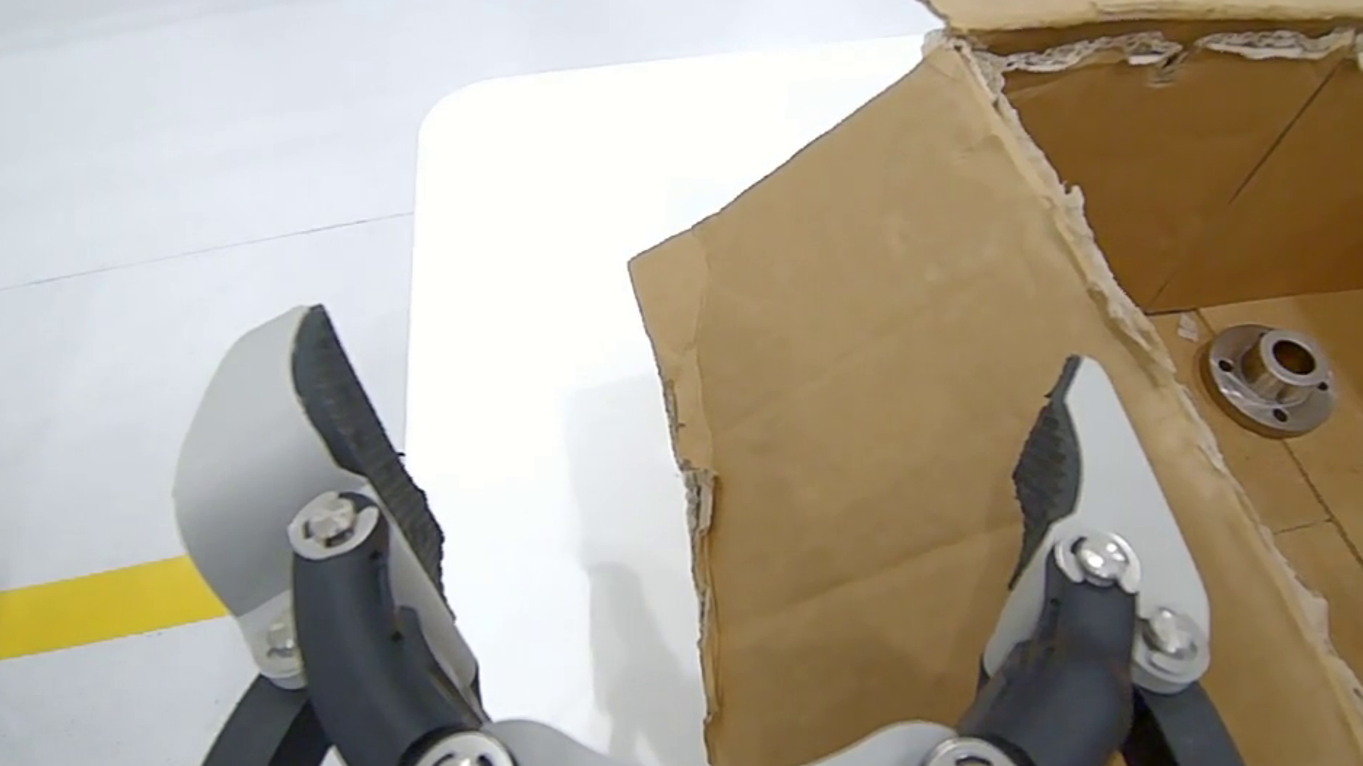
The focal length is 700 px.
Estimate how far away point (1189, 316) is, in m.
0.339
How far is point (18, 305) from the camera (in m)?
1.132
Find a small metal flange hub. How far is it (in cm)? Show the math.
Pixel: (1270, 378)
Opposite edges: (1225, 331), (1318, 425)
Size in pixels = √((1318 − 1225)² + (425 − 331)²) = 132 px
Physical size ≈ 5.6 cm
Depth = focal length × physical size / size in pixels = 700 × 5.6 / 132 = 29.7 cm
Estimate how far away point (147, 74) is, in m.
1.489
